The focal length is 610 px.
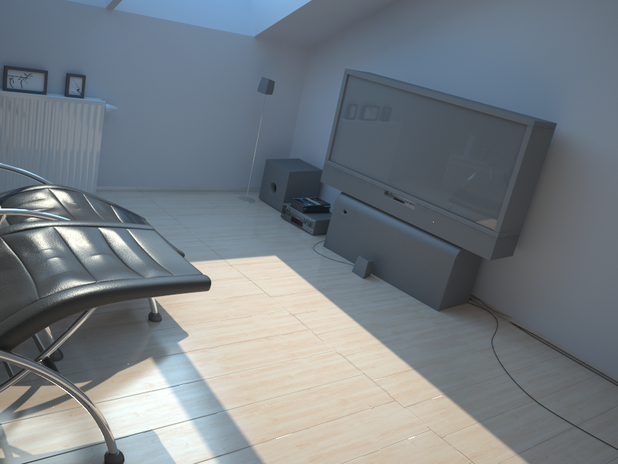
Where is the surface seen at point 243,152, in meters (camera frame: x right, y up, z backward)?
(-0.65, 0.79, -6.03)

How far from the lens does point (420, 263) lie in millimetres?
4437

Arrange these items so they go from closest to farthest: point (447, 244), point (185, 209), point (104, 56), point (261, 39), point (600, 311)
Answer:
1. point (600, 311)
2. point (447, 244)
3. point (104, 56)
4. point (185, 209)
5. point (261, 39)

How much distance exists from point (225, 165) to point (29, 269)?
3795 millimetres

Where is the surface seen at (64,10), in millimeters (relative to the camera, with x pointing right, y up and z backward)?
(-1835, 1662, -4581)

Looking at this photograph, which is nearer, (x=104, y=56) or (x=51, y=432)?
(x=51, y=432)

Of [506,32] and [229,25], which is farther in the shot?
[229,25]

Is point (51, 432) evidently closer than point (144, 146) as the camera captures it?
Yes

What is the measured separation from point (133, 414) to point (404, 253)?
2485 mm

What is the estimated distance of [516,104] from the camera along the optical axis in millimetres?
4314

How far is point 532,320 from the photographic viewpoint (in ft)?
14.1

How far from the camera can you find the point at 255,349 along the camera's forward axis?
11.0ft

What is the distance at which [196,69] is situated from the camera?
540 cm

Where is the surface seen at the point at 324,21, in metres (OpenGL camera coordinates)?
(0.14, 1.88, -5.42)

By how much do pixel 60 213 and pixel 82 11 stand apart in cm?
218

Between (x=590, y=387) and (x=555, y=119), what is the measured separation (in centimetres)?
175

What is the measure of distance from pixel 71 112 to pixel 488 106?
3146 mm

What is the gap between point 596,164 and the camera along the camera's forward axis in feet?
12.8

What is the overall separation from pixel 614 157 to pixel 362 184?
1.81 meters

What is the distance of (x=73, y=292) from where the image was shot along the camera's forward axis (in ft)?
6.74

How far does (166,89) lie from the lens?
530cm

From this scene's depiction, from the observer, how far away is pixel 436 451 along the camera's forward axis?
111 inches

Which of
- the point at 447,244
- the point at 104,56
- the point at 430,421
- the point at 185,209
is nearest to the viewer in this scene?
the point at 430,421
